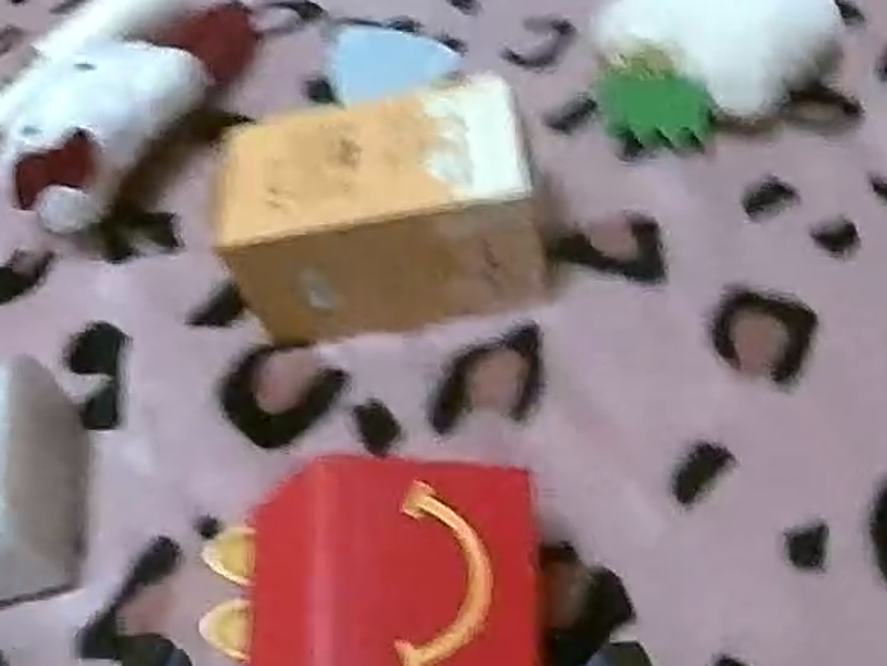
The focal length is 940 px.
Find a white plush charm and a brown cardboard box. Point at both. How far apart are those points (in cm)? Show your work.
White plush charm: at (736, 28), depth: about 24.9 cm
Brown cardboard box: at (389, 212), depth: about 22.2 cm
Difference in the image plane: about 12.3 cm
Depth difference = 24.9 - 22.2 = 2.7 cm
Total distance = sqrt(difference in the image plane^2 + depth difference^2) = sqrt(12.3^2 + 2.7^2) = 12.6 cm
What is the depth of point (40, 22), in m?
0.395
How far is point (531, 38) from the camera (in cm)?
30.3
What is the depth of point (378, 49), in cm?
29.3
